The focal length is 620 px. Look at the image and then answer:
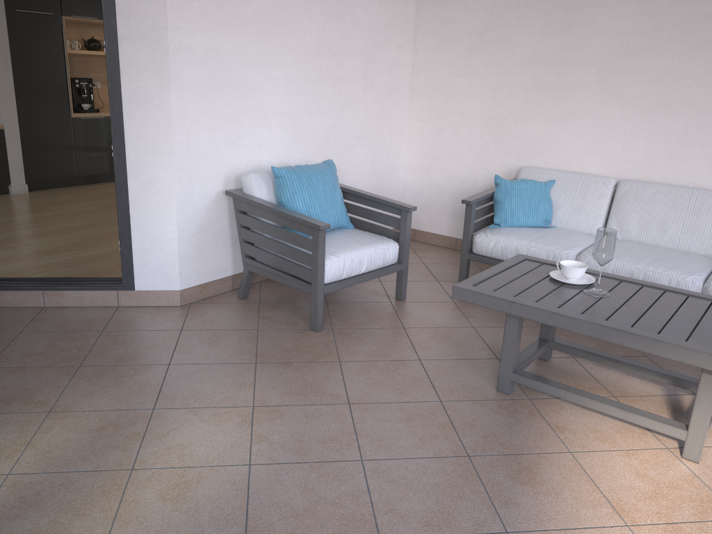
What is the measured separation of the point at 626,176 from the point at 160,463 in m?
3.40

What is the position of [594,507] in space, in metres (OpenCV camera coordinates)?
(0.79, 0.80, 2.04)

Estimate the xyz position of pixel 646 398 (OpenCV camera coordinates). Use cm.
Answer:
(131, 59, 277)

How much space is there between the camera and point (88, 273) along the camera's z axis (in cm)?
437

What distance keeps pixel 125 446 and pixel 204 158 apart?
1769 mm

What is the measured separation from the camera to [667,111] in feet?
12.7

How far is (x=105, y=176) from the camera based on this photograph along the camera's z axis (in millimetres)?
7666

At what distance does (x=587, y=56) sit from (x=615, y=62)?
0.61 ft

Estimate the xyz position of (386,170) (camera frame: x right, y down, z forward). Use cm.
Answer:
(25, -77, 494)

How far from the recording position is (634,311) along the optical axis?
249 centimetres

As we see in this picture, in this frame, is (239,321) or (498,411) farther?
(239,321)

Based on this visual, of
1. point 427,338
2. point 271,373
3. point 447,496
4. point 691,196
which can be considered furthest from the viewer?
point 691,196

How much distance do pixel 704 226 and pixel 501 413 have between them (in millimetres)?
1966

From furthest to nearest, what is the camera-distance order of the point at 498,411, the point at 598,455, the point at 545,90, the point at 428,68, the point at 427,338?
the point at 428,68 > the point at 545,90 > the point at 427,338 > the point at 498,411 > the point at 598,455

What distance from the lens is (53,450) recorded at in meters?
2.21

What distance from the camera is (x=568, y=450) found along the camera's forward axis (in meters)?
2.35

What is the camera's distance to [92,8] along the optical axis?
7.05 m

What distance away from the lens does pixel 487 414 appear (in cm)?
258

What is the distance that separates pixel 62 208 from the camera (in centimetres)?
626

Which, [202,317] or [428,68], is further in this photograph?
[428,68]

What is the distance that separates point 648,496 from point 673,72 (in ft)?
9.11

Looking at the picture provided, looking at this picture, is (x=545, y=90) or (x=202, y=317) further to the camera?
(x=545, y=90)

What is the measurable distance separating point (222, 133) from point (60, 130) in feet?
14.6
